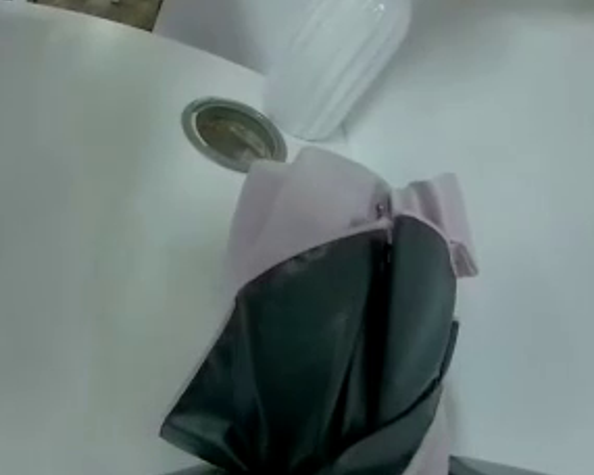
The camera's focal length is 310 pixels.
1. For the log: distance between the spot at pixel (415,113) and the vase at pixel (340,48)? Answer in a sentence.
From the spot at pixel (415,113) to the vase at pixel (340,48) it is 6.0 cm.
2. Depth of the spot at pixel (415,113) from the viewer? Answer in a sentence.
The camera sees the spot at pixel (415,113) at a depth of 19.1 cm.
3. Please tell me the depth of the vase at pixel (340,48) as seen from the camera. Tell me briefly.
The depth at the vase at pixel (340,48) is 18.2 cm.
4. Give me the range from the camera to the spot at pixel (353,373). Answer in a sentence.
Relative to the camera, the spot at pixel (353,373) sits at a depth of 8.6 cm.
